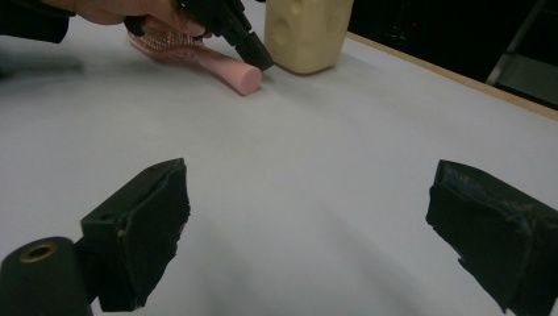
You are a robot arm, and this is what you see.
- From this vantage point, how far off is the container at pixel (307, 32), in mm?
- 318 mm
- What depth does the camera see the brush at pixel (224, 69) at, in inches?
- 12.2 in
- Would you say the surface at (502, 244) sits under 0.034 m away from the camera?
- no
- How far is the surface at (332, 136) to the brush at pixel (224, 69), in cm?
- 13.9 cm
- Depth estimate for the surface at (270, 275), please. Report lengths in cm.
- 15.6 cm
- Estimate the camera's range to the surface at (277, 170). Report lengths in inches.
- 8.7 in
